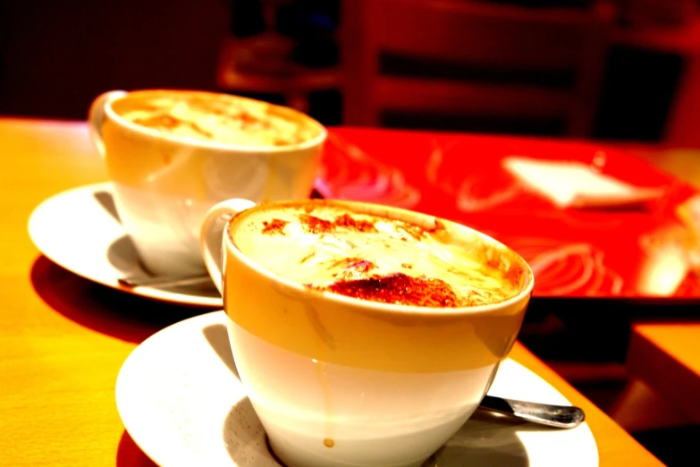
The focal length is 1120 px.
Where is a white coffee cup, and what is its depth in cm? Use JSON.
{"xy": [190, 175], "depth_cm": 47.0}
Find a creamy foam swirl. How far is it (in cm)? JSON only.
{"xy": [377, 257], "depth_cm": 39.2}
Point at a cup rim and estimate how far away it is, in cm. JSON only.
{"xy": [379, 304], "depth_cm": 34.9}
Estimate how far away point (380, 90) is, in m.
1.013
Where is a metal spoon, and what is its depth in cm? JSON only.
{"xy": [535, 411], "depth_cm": 41.3}
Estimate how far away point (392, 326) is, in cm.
35.0
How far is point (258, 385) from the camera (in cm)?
37.5
